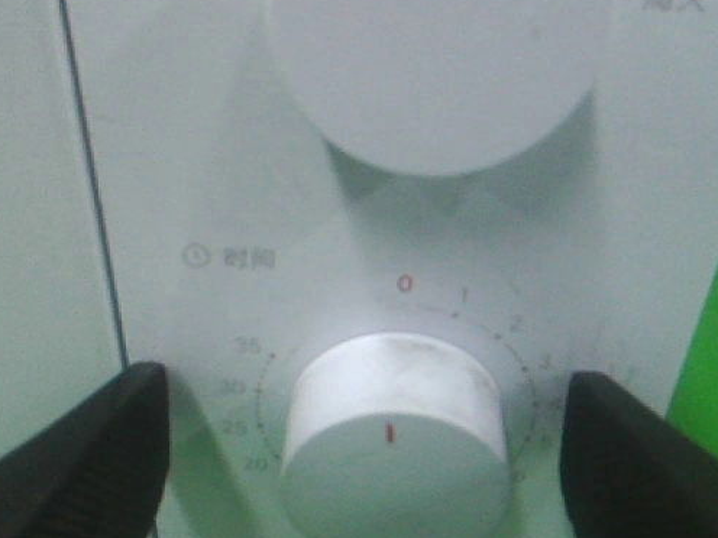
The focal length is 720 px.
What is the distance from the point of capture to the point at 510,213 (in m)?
0.103

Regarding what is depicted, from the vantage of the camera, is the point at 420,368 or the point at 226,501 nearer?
the point at 420,368

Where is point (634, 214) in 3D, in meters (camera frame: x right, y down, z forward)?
(0.040, -0.008, 0.103)

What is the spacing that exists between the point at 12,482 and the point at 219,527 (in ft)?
0.225

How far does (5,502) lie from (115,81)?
0.051m

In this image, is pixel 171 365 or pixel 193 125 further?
pixel 171 365

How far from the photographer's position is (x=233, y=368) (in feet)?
0.393

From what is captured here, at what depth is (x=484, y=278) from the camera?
109 millimetres

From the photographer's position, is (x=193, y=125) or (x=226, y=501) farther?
(x=226, y=501)

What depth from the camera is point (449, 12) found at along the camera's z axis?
2.84 inches

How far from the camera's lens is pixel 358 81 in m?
0.077

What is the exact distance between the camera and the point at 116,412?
95 millimetres

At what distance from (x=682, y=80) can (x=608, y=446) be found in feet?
0.166

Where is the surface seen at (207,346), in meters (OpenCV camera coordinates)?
(-0.024, 0.012, 0.117)

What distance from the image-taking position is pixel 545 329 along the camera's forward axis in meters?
0.114

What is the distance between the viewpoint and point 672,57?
0.090m

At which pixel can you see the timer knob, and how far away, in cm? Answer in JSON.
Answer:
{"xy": [395, 437], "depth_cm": 10.7}

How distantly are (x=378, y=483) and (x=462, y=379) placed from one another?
20 mm
